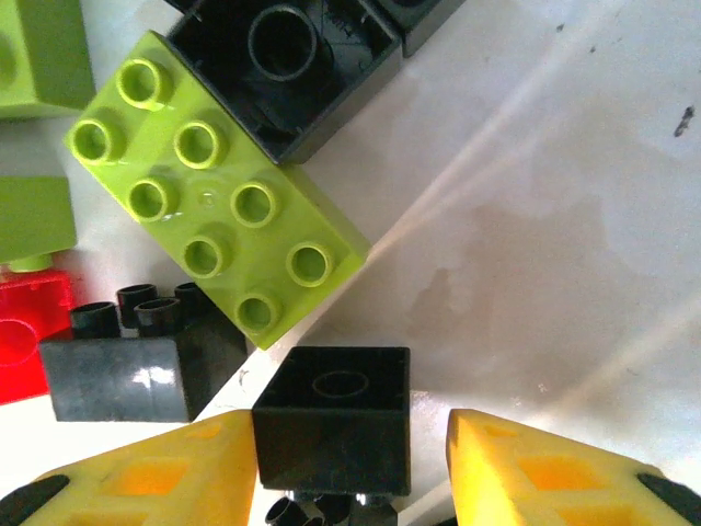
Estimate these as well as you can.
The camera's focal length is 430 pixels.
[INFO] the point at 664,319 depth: 10.1 cm
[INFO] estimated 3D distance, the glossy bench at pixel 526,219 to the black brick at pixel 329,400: 6.1 cm
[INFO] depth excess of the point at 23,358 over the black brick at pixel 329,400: 2.4 cm
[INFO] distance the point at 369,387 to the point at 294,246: 3.4 cm
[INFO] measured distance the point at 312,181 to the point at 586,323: 7.5 cm
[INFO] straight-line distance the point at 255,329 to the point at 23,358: 6.8 cm
